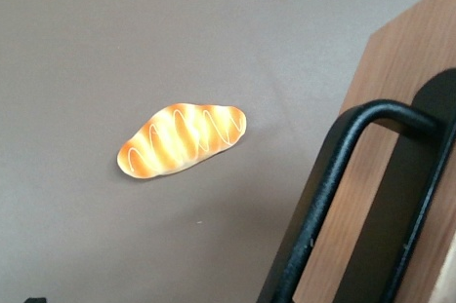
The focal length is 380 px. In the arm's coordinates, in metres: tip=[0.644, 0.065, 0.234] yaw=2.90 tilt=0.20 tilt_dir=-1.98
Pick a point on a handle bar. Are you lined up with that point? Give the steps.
Handle bar: pixel (310, 227)
Going straight down, the gripper lands at: (165, 219)
Offset right in the picture ≈ 0.052 m
Offset up in the picture ≈ 0.029 m (measured in the arm's xy plane; from this camera angle, the point appears below the landing spot)
Picture right, in the arm's axes = (cos(yaw), sin(yaw)) = (cos(2.90), sin(2.90)) = (-0.971, 0.239)
Picture up, in the arm's axes = (-sin(yaw), cos(yaw)) = (-0.239, -0.971)
Move = offset right × picture right + offset up × picture up = 0.052 × (-0.971, 0.239) + 0.029 × (-0.239, -0.971) = (-0.057, -0.016) m
Goal = tip + move = (0.644, 0.065) + (-0.057, -0.016) = (0.587, 0.049) m
Length of the move = √((-0.057)² + (-0.016)²) = 0.059 m
Lined up (within 0.02 m)? 0.059 ≥ 0.02, so no
